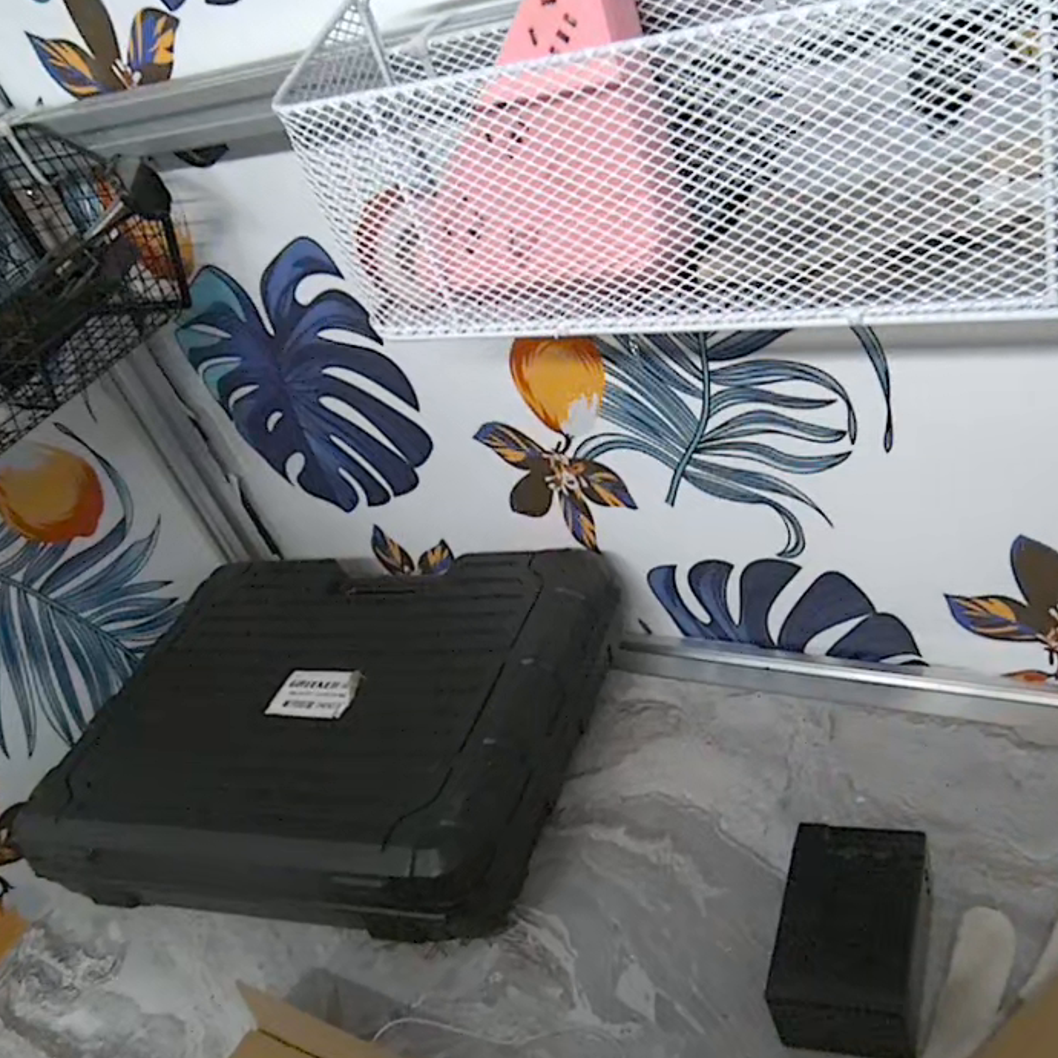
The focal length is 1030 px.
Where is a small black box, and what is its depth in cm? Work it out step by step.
Location: (853, 925)
Edges: (778, 936), (923, 947)
Apparent span = sqrt((923 - 778)**2 + (947 - 936)**2) = 145 px
Physical span ~ 7.2 cm
Depth = focal length * physical span / apparent span = 1030 * 7.2 / 145 = 51.1 cm
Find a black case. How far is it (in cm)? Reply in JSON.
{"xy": [373, 816], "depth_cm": 61.8}
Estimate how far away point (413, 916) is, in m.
0.605
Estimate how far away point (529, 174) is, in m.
0.421
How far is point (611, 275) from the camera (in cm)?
43.1
